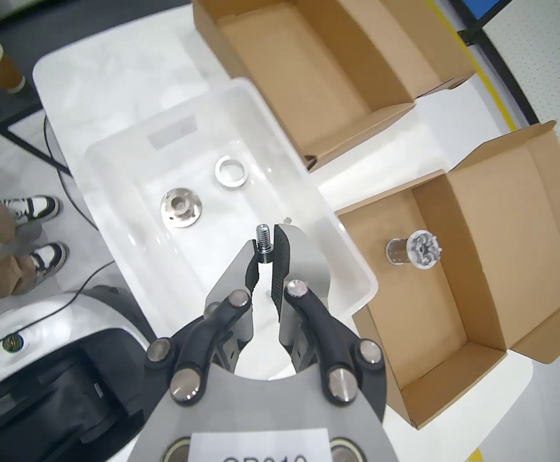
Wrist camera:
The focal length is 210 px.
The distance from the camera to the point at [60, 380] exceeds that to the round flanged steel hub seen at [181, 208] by 19.2 centimeters.
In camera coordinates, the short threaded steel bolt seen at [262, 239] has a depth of 11.5 centimeters.
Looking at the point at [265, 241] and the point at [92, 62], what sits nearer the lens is the point at [265, 241].
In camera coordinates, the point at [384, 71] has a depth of 32.1 centimeters.
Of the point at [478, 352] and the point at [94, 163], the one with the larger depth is the point at [478, 352].
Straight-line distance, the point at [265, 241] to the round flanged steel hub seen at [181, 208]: 22.4 centimeters.
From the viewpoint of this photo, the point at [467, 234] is 30.9 centimeters away.
